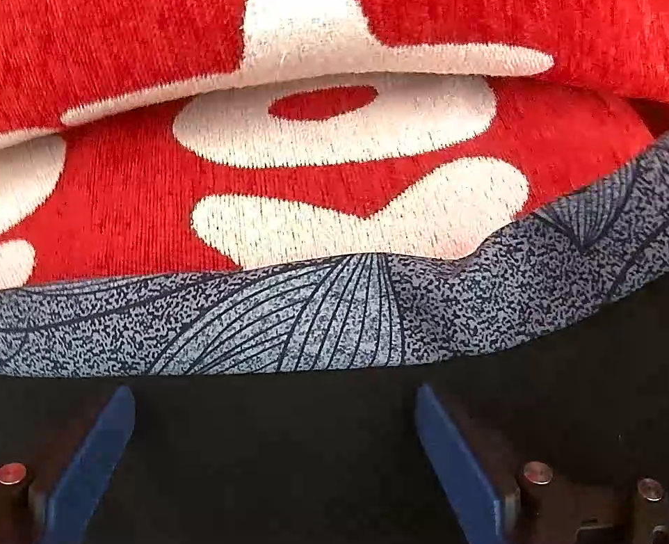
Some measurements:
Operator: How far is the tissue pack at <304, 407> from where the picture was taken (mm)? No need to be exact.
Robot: I don't see a tissue pack.
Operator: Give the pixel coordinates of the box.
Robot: I don't see the box anywhere in the frame.
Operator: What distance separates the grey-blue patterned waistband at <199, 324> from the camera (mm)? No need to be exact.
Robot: 122 millimeters
